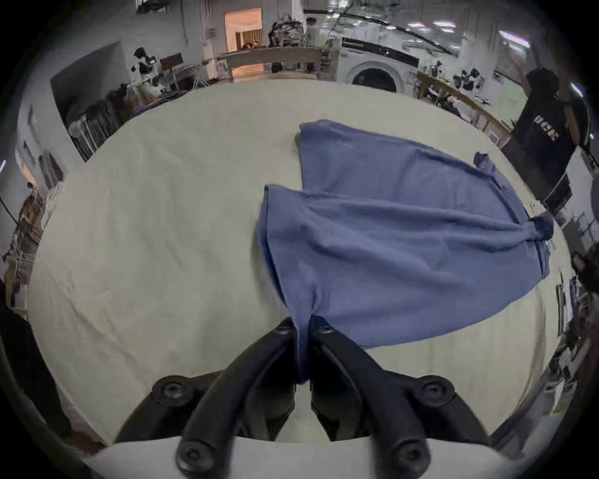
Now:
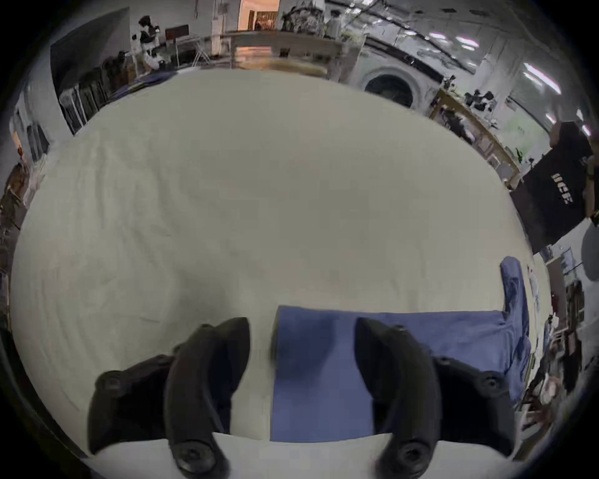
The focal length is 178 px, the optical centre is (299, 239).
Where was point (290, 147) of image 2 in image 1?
[288, 116]
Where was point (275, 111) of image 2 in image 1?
[275, 102]
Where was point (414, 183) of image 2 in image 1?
[380, 127]
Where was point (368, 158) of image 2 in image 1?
[342, 117]
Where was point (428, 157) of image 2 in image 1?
[397, 116]
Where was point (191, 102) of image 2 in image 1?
[214, 105]
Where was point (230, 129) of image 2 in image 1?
[248, 113]
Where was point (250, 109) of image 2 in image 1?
[259, 103]
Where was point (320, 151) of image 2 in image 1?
[308, 116]
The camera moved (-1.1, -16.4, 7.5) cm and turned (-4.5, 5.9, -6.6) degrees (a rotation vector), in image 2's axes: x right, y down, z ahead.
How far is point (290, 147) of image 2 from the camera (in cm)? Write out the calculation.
Same point in image 1: (288, 116)
Lens distortion: too large to triangulate
Estimated depth: about 22.2 cm
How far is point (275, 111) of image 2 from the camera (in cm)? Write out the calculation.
Same point in image 1: (275, 102)
Lens distortion: too large to triangulate
Estimated depth: about 26.4 cm
